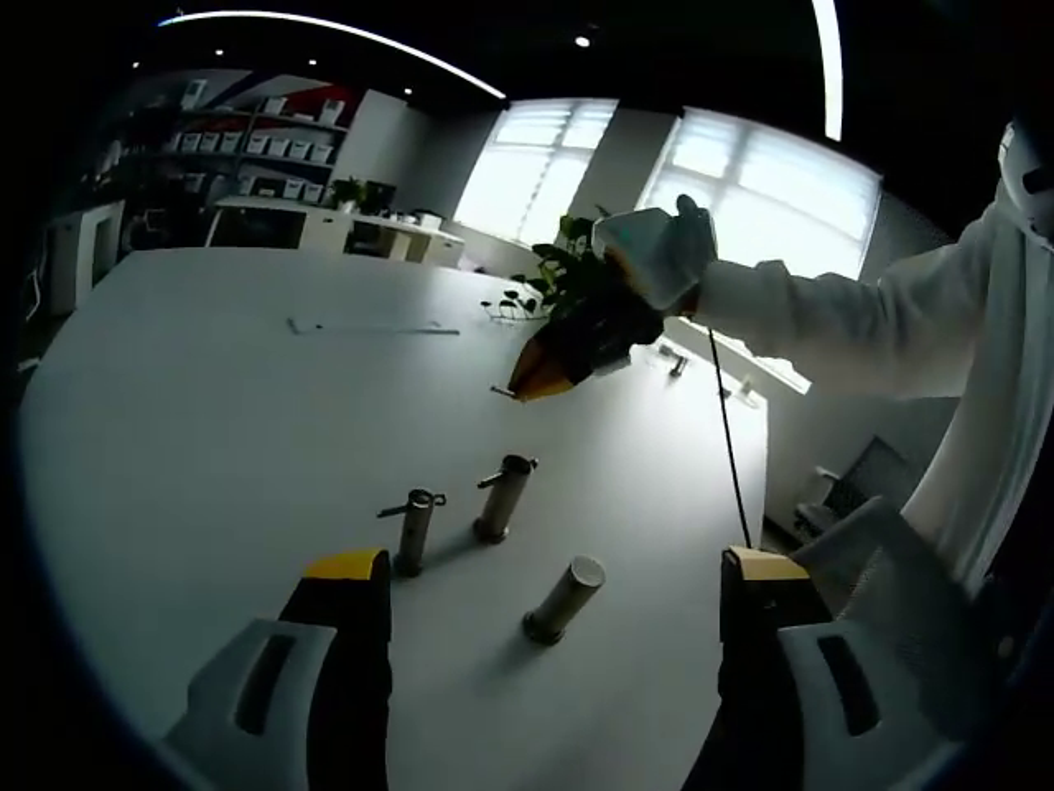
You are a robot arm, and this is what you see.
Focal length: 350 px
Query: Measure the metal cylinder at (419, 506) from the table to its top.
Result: 0.063 metres.
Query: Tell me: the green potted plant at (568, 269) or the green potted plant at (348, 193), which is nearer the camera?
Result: The green potted plant at (568, 269).
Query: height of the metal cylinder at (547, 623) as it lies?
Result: 0.064 metres.
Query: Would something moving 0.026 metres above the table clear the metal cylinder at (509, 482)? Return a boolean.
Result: False
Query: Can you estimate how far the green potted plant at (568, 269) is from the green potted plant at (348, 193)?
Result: 2.934 metres.
